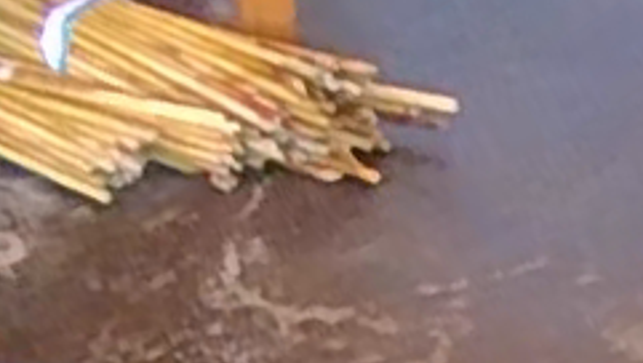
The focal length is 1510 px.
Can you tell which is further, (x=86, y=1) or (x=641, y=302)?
(x=86, y=1)

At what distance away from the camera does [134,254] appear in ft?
3.830

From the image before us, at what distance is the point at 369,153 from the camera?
1236 millimetres

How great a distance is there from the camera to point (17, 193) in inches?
48.02

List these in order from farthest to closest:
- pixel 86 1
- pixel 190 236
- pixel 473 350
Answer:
1. pixel 86 1
2. pixel 190 236
3. pixel 473 350

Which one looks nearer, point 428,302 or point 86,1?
point 428,302

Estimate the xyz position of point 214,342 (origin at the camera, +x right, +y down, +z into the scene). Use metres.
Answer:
(-0.077, 0.117, 1.089)

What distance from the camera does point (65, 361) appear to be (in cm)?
107.8

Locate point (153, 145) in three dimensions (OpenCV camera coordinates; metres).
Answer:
(-0.134, -0.029, 1.202)

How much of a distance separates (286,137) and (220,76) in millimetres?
74

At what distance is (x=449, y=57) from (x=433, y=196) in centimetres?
20.5

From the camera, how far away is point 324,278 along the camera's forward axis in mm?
1131

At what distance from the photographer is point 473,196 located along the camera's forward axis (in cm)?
120.9

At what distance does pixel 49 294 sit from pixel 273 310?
0.575ft

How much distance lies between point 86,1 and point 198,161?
0.665 ft

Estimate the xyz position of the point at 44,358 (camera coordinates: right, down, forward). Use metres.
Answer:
(-0.201, 0.129, 1.086)

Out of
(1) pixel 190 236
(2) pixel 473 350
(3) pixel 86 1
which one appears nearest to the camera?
(2) pixel 473 350

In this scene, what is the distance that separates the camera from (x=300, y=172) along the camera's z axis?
1232mm

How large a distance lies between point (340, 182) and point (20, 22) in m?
0.331

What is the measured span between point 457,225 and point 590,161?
0.146 metres

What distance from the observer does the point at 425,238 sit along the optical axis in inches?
45.73

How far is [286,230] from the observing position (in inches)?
46.31

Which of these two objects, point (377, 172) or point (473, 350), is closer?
point (473, 350)
